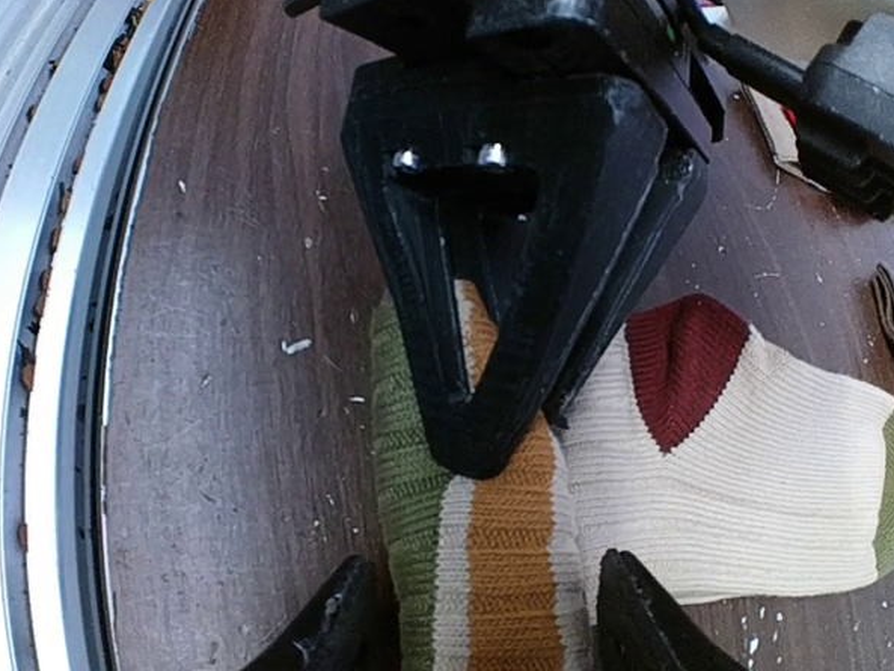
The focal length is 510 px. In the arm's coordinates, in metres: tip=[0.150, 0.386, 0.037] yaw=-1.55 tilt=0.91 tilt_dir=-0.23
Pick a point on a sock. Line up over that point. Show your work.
Sock: pixel (483, 554)
Where the gripper would land: (489, 580)
Error right in the picture ≈ -0.004 m
Error up in the picture ≈ 0.006 m
Picture right, in the arm's axes = (cos(yaw), sin(yaw)) = (cos(-1.55), sin(-1.55)) = (0.021, -1.000)
Picture up, in the arm's axes = (-sin(yaw), cos(yaw)) = (1.000, 0.021)
Move = error right × picture right + error up × picture up = -0.004 × (0.021, -1.000) + 0.006 × (1.000, 0.021) = (0.006, 0.004) m
Goal = tip + move = (0.150, 0.386) + (0.006, 0.004) = (0.156, 0.390) m
Distance to move = √(0.006² + 0.004²) = 0.007 m
Lined up already (within 0.02 m)? 0.007 < 0.02, so yes
